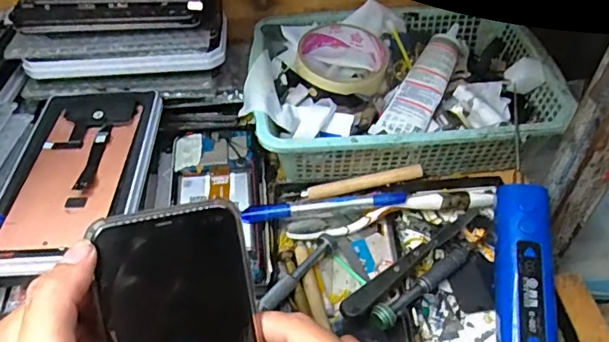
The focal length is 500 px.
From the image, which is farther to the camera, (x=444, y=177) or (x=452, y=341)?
(x=444, y=177)

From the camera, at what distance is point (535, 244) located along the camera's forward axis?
1.101 feet

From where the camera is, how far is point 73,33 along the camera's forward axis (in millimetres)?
426

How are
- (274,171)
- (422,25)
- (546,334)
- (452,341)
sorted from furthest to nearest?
1. (422,25)
2. (274,171)
3. (452,341)
4. (546,334)

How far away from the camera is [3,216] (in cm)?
35.4

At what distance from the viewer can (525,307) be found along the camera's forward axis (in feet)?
1.055

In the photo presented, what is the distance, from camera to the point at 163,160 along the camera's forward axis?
46.1cm

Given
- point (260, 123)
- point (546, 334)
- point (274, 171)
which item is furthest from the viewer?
point (274, 171)

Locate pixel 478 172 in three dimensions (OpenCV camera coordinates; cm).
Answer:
(15.8, 0.2, 45.3)

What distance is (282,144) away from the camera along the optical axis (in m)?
0.399

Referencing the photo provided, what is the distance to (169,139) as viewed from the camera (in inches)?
18.84

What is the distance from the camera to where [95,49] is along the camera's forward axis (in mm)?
426

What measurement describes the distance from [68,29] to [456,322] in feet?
1.294

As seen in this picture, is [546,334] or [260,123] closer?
[546,334]

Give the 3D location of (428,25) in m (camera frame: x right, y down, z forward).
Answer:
(0.128, -0.150, 0.516)

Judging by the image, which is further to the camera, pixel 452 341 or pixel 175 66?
pixel 175 66

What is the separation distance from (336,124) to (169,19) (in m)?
0.170

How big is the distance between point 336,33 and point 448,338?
11.43 inches

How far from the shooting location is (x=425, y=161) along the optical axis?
1.403 feet

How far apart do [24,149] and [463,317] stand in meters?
0.367

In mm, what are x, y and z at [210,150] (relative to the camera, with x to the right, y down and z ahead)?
(-85, -18, 451)

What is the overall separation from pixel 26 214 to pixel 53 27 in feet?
0.554

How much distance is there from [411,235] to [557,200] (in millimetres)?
114
